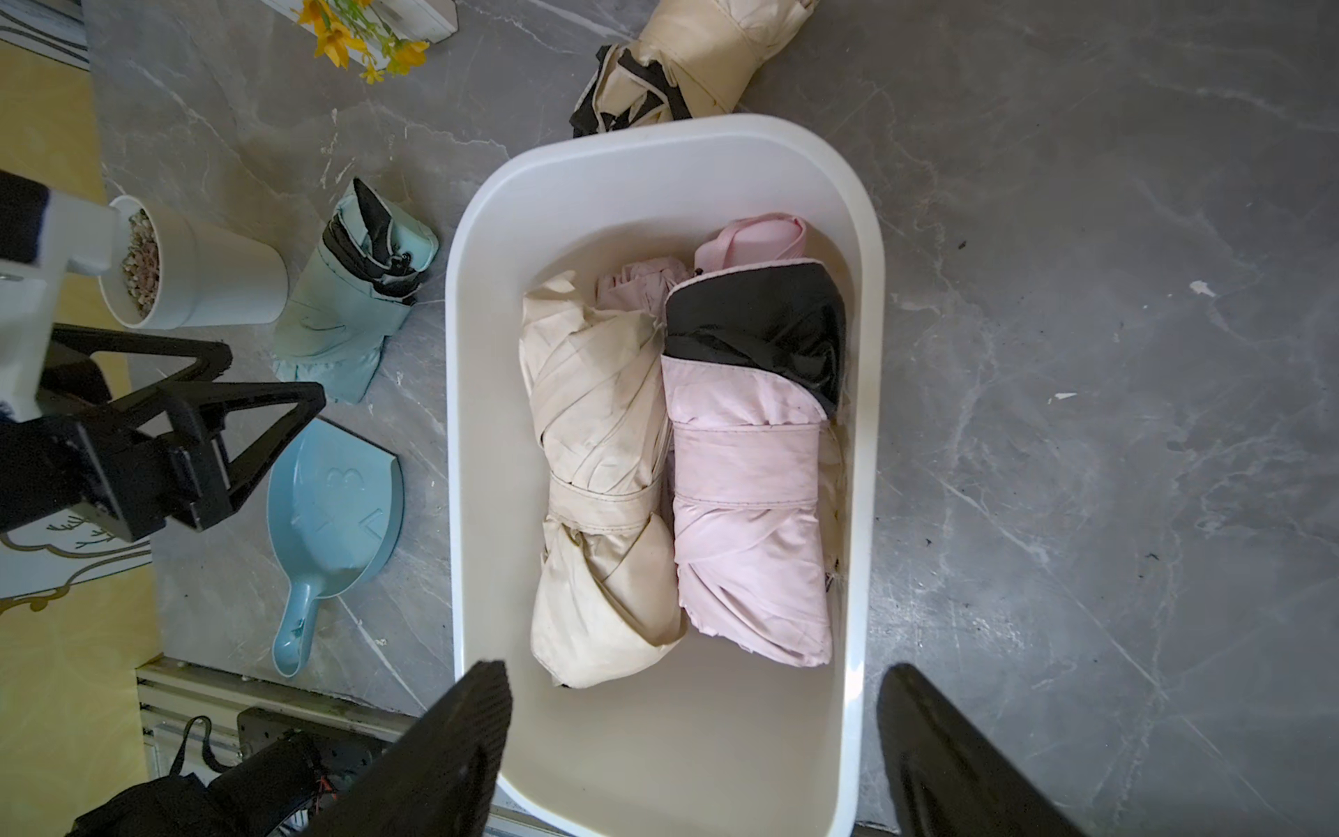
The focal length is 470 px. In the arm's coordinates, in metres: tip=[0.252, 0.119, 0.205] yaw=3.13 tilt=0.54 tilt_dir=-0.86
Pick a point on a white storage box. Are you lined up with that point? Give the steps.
White storage box: at (718, 742)
Where the gripper would land: (773, 546)
Error right in the picture ≈ -0.028 m
Error up in the picture ≈ -0.096 m
Picture right, in the arm's axes = (cos(yaw), sin(yaw)) = (cos(3.13), sin(3.13)) = (-1.000, 0.012)
Picture up, in the arm's axes = (-sin(yaw), cos(yaw)) = (-0.012, -1.000)
Move = error right × picture right + error up × picture up = -0.028 × (-1.000, 0.012) + (-0.096) × (-0.012, -1.000) = (0.029, 0.096) m
Target = tip + move = (0.252, 0.119) + (0.029, 0.096) = (0.281, 0.215) m
Distance to move = √(0.029² + 0.096²) = 0.100 m
Lined up (within 0.02 m)? 0.100 ≥ 0.02, so no
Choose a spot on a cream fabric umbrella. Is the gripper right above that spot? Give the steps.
Cream fabric umbrella: at (607, 623)
Where the gripper would land: (773, 546)
Error right in the picture ≈ -0.072 m
Error up in the picture ≈ -0.040 m
Picture right, in the arm's axes = (cos(yaw), sin(yaw)) = (cos(3.13), sin(3.13)) = (-1.000, 0.012)
Picture up, in the arm's axes = (-sin(yaw), cos(yaw)) = (-0.012, -1.000)
Move = error right × picture right + error up × picture up = -0.072 × (-1.000, 0.012) + (-0.040) × (-0.012, -1.000) = (0.072, 0.039) m
Target = tip + move = (0.252, 0.119) + (0.072, 0.039) = (0.324, 0.158) m
Distance to move = √(0.072² + 0.039²) = 0.082 m
Lined up (within 0.02 m)? 0.082 ≥ 0.02, so no
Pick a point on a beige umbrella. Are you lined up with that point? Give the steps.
Beige umbrella: at (681, 74)
Where the gripper would land: (773, 546)
Error right in the picture ≈ -0.061 m
Error up in the picture ≈ 0.203 m
Picture right, in the arm's axes = (cos(yaw), sin(yaw)) = (cos(3.13), sin(3.13)) = (-1.000, 0.012)
Picture up, in the arm's axes = (-sin(yaw), cos(yaw)) = (-0.012, -1.000)
Move = error right × picture right + error up × picture up = -0.061 × (-1.000, 0.012) + 0.203 × (-0.012, -1.000) = (0.059, -0.204) m
Target = tip + move = (0.252, 0.119) + (0.059, -0.204) = (0.311, -0.085) m
Distance to move = √(0.059² + (-0.204)²) = 0.212 m
Lined up (within 0.02 m)? 0.212 ≥ 0.02, so no
